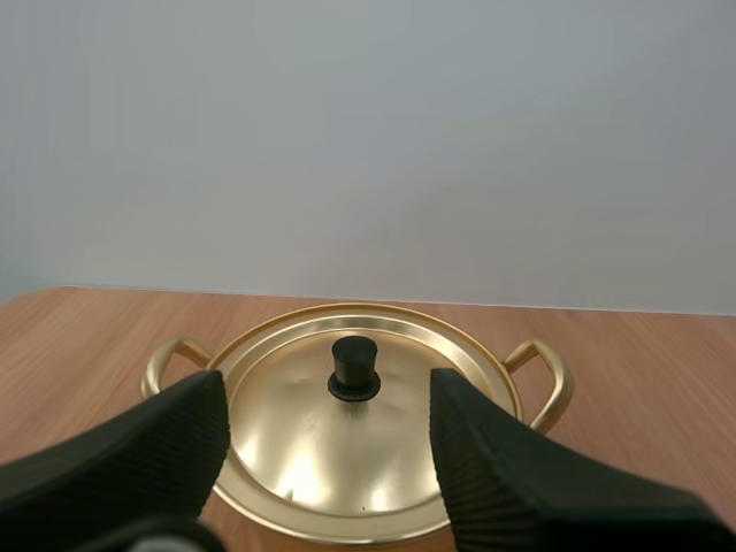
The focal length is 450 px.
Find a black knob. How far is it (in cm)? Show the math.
Position in the image: (353, 382)
Edges: (354, 336), (354, 400)
Apparent span = 400 − 336 = 64 px
True span ≈ 3.1 cm
Depth = focal length × true span ÷ apparent span = 450 × 3.1 ÷ 64 = 21.8 cm
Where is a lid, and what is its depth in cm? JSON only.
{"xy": [328, 465], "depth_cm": 19.3}
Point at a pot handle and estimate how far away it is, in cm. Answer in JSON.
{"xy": [533, 347], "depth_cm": 25.2}
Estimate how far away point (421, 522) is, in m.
0.167
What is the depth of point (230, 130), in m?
0.381
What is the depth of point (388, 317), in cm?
29.8
